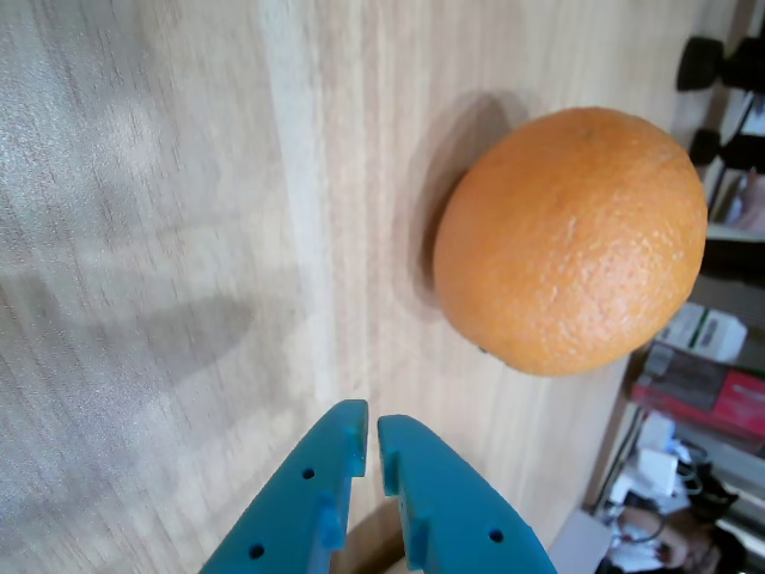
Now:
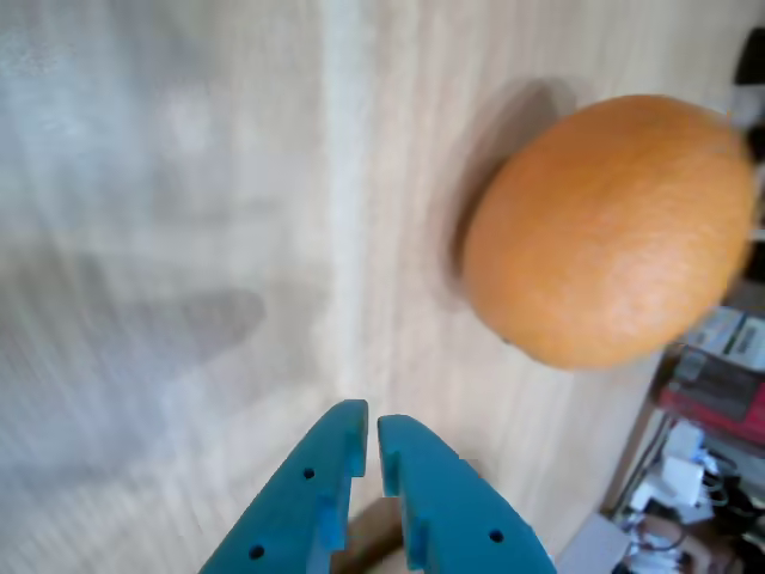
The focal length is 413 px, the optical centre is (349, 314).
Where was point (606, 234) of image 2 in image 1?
moved
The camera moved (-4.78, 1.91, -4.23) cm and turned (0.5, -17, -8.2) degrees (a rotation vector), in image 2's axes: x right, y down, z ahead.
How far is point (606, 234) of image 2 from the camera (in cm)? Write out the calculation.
Match in image 1: it moved, so can't triangulate
Estimated depth ≈ 12.0 cm
